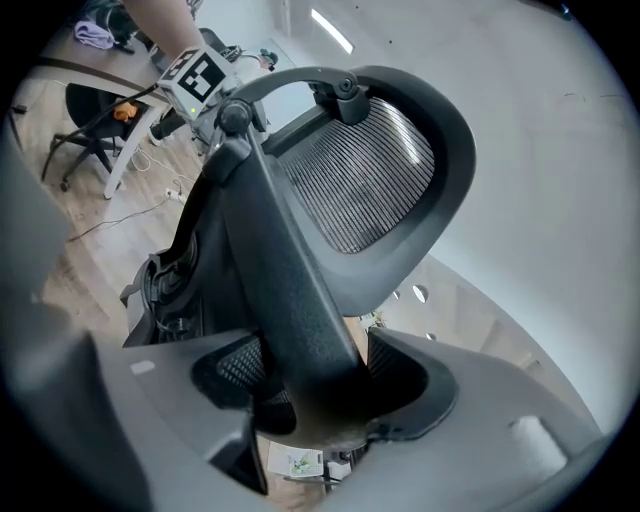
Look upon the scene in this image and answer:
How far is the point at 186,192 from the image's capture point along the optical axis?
1232 mm

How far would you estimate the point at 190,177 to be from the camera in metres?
1.377
